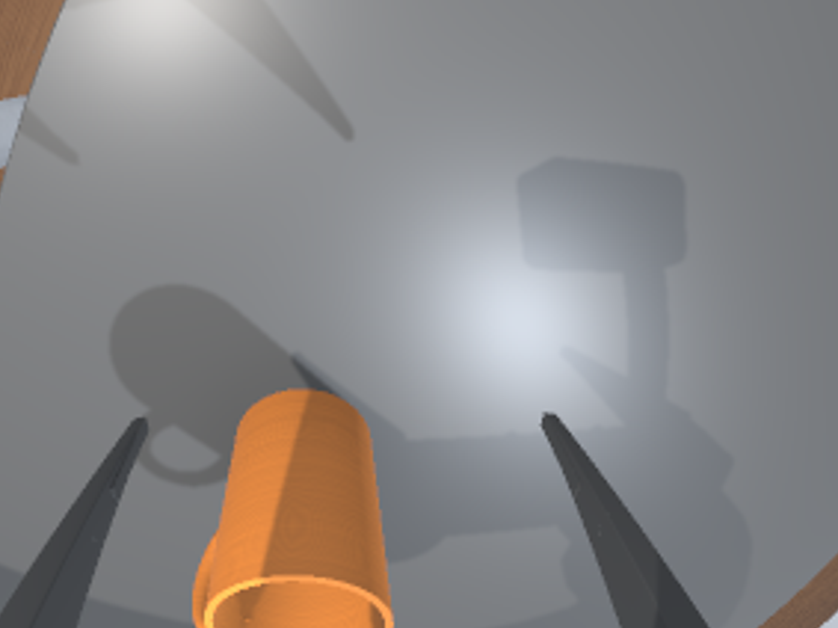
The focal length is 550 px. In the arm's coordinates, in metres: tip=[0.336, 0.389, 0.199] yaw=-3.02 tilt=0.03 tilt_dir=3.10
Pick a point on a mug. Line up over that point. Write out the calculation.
Mug: at (297, 534)
Going straight down, the gripper lands at: (335, 273)
Error right in the picture ≈ -0.016 m
Error up in the picture ≈ -0.057 m
Picture right, in the arm's axes = (cos(yaw), sin(yaw)) = (cos(-3.02), sin(-3.02)) = (-0.993, -0.121)
Picture up, in the arm's axes = (-sin(yaw), cos(yaw)) = (0.121, -0.993)
Move = error right × picture right + error up × picture up = -0.016 × (-0.993, -0.121) + (-0.057) × (0.121, -0.993) = (0.009, 0.059) m
New position = tip + move = (0.336, 0.389) + (0.009, 0.059) = (0.345, 0.448) m
Length of the move = √(0.009² + 0.059²) = 0.060 m
Lined up to begin with (within 0.02 m)? 0.060 ≥ 0.02, so no
